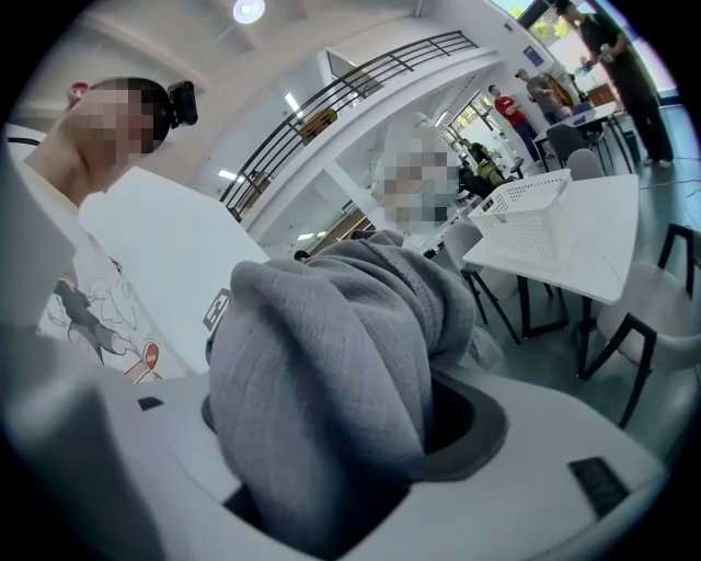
Now find how far the spot at (467, 206) is from the spot at (363, 133). Answer in metres. Answer: They're about 2.22 meters apart.
I want to know how far the spot at (332, 168) is from the camera. Answer in metres. Answer: 2.45 meters.
The spot at (303, 185) — depth, in metres? Answer: Approximately 2.57 meters.
I want to know how far the spot at (469, 189) is from the spot at (437, 198). Answer in metres. Answer: Close to 1.20 meters.
Range to the spot at (469, 189), in metres? Answer: 1.51 meters, roughly.
Distance of the spot at (467, 206) from the lens, in metres? Answer: The depth is 2.47 meters.
the depth at the spot at (363, 133), in metres? Answer: Around 2.23 meters.
So how far away from us is the spot at (309, 165) in this picture, in metres? Answer: It's about 2.45 meters away.
